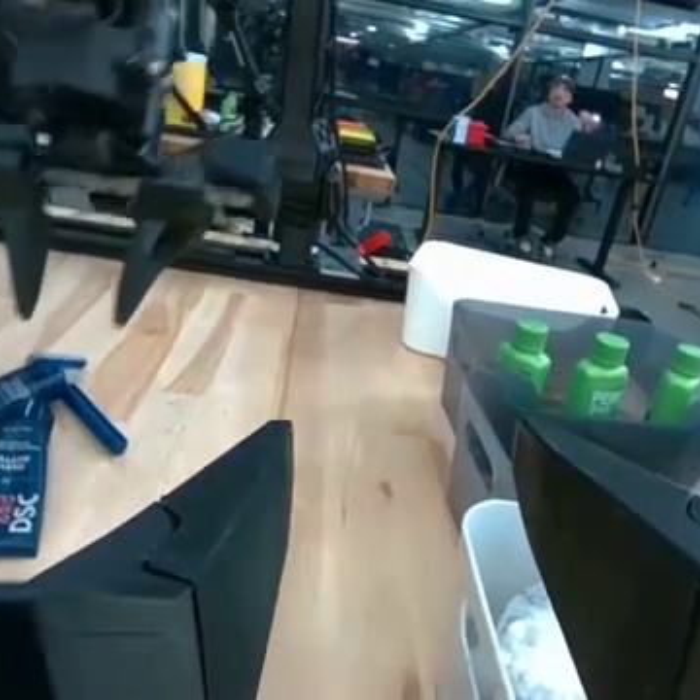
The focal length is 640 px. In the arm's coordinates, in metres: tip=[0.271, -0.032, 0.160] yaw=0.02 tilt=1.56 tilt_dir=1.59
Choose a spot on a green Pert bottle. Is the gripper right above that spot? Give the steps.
Green Pert bottle: at (677, 391)
Spot straight below the gripper: below the picture
Offset right in the picture ≈ 0.227 m
Offset up in the picture ≈ 0.299 m
Picture right, in the arm's axes = (cos(yaw), sin(yaw)) = (cos(0.02), sin(0.02)) = (1.000, 0.020)
Picture up, in the arm's axes = (-sin(yaw), cos(yaw)) = (-0.020, 1.000)
Move = offset right × picture right + offset up × picture up = 0.227 × (1.000, 0.020) + 0.299 × (-0.020, 1.000) = (0.221, 0.304) m
Target = tip + move = (0.271, -0.032) + (0.221, 0.304) = (0.492, 0.272) m
Distance to move = √(0.221² + 0.304²) = 0.376 m
Lined up (within 0.02 m)? 0.376 ≥ 0.02, so no
